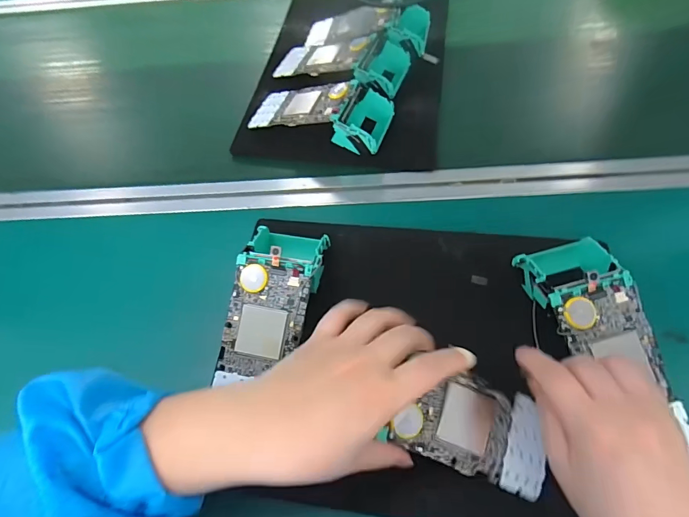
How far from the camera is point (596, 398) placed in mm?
243

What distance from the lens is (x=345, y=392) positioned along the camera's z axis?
237 mm

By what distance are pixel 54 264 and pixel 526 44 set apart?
4.173ft

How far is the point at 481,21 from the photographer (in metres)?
1.012

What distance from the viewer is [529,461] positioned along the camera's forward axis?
0.949ft

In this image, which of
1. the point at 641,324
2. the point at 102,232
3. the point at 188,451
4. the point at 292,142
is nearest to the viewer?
the point at 188,451

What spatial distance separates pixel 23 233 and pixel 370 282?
823mm

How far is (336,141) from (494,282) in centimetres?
23.2

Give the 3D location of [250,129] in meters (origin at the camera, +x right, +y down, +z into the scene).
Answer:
(-0.116, -0.159, 0.486)

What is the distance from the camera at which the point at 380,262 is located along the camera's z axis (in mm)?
378

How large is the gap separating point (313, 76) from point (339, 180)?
150mm

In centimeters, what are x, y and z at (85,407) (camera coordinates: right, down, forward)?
(-15.6, 9.0, 23.7)

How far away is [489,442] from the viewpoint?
28.6 centimetres

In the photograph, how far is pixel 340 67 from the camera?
19.23 inches

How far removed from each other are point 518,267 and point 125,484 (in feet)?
1.092

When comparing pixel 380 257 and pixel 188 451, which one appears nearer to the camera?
pixel 188 451

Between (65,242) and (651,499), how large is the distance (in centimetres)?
108.5

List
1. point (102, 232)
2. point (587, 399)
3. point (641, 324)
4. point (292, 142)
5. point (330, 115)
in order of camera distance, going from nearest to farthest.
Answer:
point (587, 399) < point (641, 324) < point (330, 115) < point (292, 142) < point (102, 232)

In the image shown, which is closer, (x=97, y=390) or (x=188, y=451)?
(x=188, y=451)

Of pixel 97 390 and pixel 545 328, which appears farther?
pixel 545 328

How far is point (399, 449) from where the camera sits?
26.9 cm

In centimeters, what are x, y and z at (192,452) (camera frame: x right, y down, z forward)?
(-8.5, 10.9, 21.9)

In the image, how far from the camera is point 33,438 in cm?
21.0
